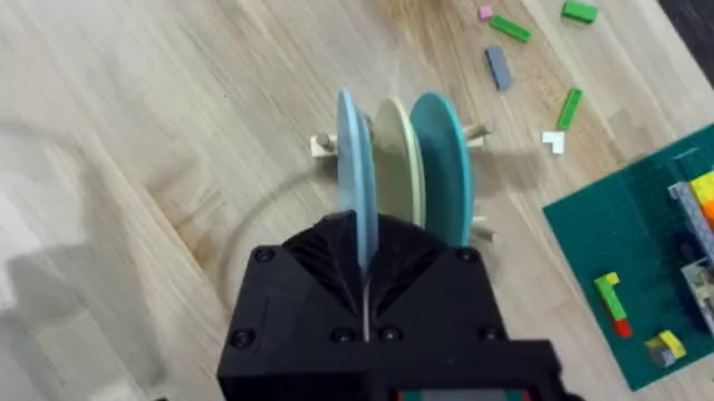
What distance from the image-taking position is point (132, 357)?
315 millimetres

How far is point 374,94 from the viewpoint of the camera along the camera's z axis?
31.2cm

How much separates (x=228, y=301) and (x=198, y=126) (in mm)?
136

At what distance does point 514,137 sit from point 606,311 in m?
0.153

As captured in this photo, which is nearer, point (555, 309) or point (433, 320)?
point (433, 320)

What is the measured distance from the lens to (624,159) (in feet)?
1.033

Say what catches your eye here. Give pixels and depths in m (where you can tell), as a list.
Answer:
- green baseplate (625, 256): 0.313 m
- rack (324, 142): 0.303 m
- blue plate (351, 167)

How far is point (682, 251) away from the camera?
0.311m

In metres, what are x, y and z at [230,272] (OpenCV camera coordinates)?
(-0.101, 0.060, 0.314)

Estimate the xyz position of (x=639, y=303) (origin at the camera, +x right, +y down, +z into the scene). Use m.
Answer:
(0.214, 0.084, 0.313)

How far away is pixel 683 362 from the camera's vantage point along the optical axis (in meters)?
0.317

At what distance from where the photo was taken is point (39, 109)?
0.309m

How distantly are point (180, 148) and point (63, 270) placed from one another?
0.428ft

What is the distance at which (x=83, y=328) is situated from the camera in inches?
12.37

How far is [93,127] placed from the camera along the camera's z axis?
1.017 ft

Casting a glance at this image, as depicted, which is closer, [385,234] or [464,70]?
[385,234]

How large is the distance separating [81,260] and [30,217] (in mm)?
50
